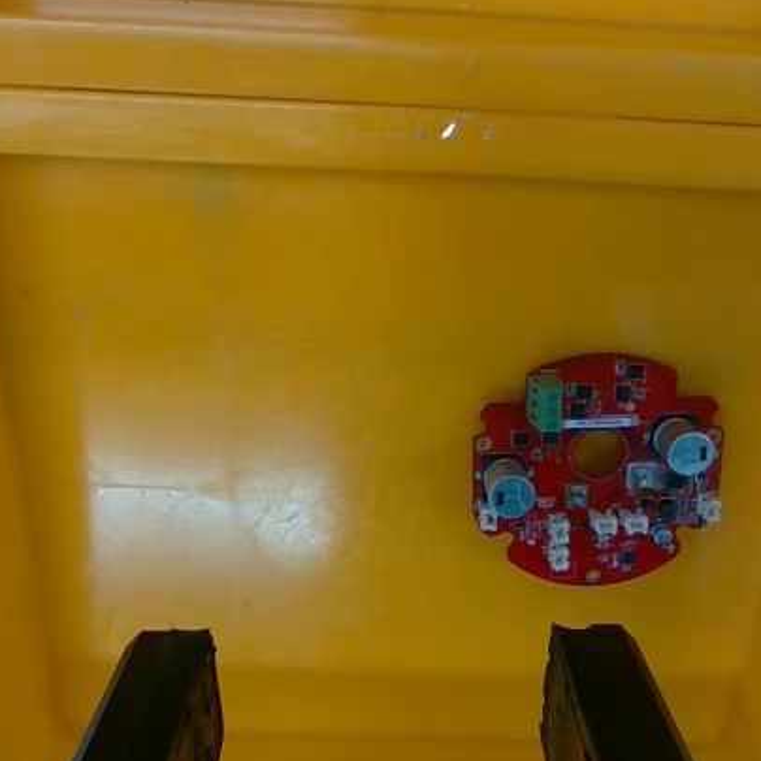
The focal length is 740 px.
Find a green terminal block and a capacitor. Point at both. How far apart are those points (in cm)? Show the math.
Green terminal block: pixel (545, 398), depth ≈ 25.3 cm
Capacitor: pixel (679, 443), depth ≈ 25.0 cm
Difference in the image plane ≈ 4.7 cm
Depth difference = 25.3 − 25.0 = 0.3 cm
Straight-line distance = √(difference in the image plane² + depth difference²) = √(4.7² + 0.3²) = 4.7 cm
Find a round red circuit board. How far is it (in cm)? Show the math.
Location: (584, 473)
Edge pixels: (473, 469), (720, 469)
Span in the image = 720 − 473 = 247 px
Physical span ≈ 9.0 cm
Distance = focal length × physical span ÷ span in the image = 740 × 9.0 ÷ 247 = 27.0 cm
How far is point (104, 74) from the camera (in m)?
0.165
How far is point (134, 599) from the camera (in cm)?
30.0
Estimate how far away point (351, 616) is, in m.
0.303
